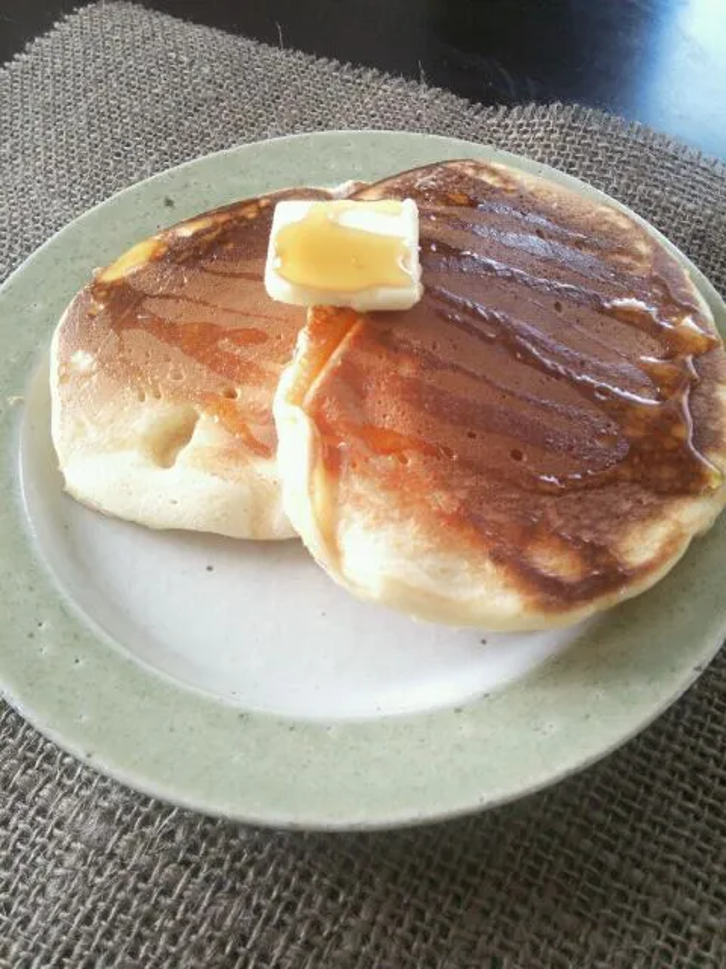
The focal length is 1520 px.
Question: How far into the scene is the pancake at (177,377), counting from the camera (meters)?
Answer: 0.396 meters

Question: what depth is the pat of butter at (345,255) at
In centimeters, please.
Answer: 37.8 centimeters

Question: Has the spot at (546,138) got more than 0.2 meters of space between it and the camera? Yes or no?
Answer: yes

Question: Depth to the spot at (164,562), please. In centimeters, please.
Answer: 38.5 centimeters

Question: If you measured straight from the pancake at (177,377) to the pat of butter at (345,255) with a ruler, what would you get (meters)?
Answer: 0.056 meters

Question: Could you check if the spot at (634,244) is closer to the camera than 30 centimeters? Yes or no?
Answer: no

